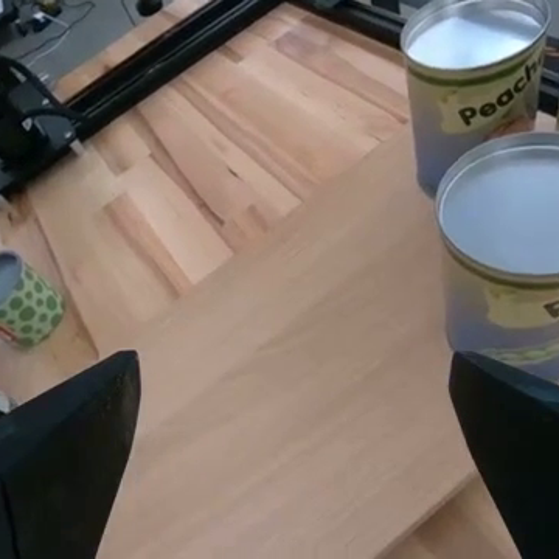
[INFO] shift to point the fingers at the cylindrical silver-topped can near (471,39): right 95 millimetres, up 81 millimetres
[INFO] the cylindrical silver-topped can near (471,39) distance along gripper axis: 175 millimetres
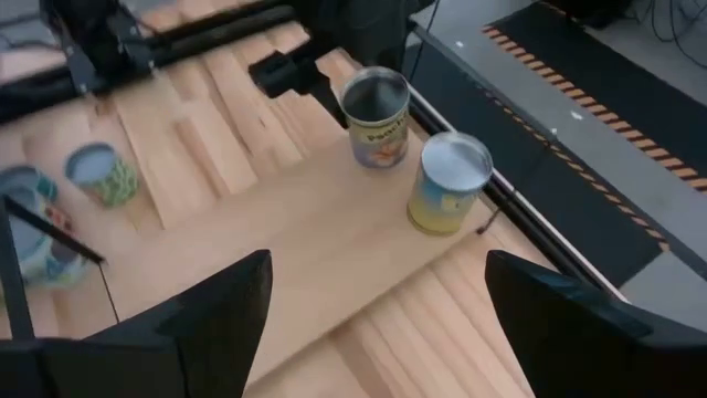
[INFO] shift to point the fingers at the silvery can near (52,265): left 332 millimetres, down 145 millimetres
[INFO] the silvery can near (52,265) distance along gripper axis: 239 millimetres
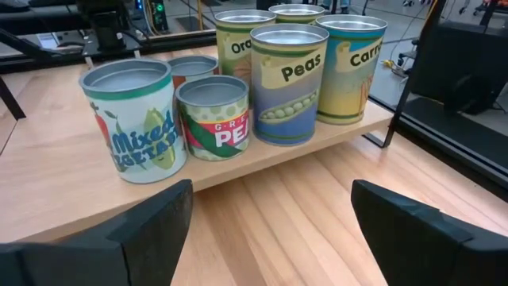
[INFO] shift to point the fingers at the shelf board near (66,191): left 163 millimetres, down 55 millimetres
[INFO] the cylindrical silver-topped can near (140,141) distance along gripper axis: 86 millimetres
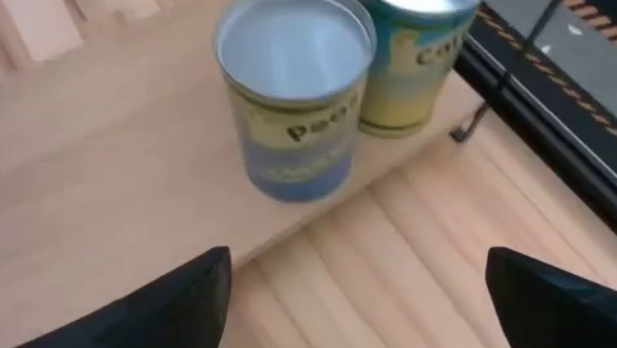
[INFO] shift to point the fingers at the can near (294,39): left 24 millimetres, up 54 millimetres
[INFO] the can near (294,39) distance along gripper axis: 94 millimetres
